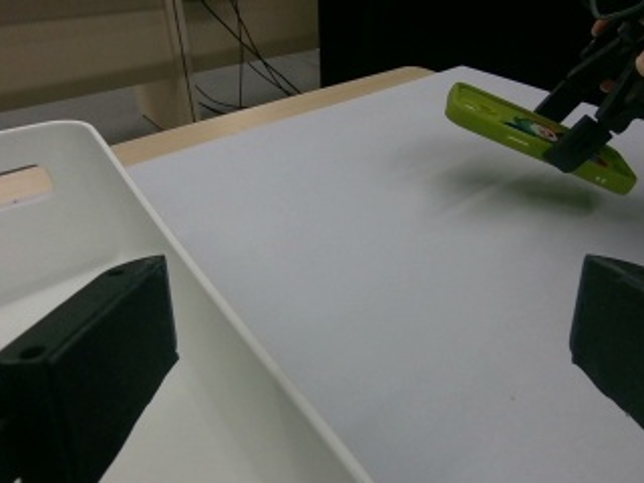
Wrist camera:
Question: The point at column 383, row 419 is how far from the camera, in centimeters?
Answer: 20.9

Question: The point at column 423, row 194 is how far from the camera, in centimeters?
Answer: 37.2

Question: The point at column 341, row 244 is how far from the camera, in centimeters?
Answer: 31.6

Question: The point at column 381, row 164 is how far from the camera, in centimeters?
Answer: 41.2

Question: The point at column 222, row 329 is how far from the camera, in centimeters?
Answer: 14.6

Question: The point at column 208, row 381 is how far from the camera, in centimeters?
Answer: 20.5

